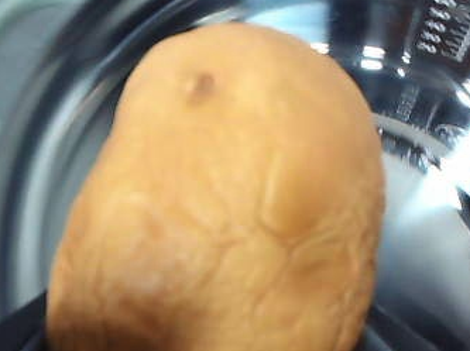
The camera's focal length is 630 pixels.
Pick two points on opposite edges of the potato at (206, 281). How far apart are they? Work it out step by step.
Actual size ~ 4.8 cm
Opposite edges: (64, 234), (359, 332)
Apparent size = sqrt((359 - 64)**2 + (332 - 234)**2) = 311 px
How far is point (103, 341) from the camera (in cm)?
8.8
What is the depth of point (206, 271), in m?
0.08
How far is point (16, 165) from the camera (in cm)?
22.7
